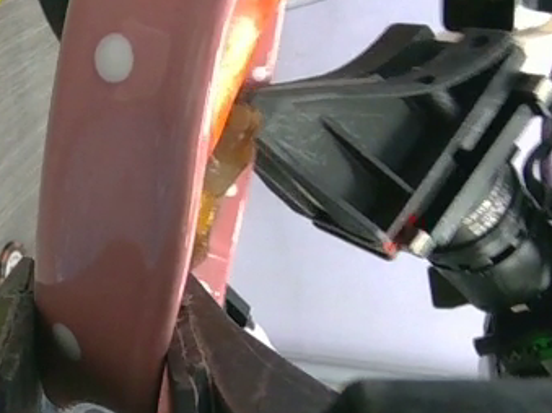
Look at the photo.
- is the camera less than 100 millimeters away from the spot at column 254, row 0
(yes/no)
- No.
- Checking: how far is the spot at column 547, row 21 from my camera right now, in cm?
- 34.0 centimeters.
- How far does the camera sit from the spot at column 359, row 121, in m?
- 0.289 meters.
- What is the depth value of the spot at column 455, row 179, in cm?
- 30.8 centimeters.
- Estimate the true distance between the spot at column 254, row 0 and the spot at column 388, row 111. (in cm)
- 10.3 centimeters.
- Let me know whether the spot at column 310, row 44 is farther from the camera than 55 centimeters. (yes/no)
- Yes.
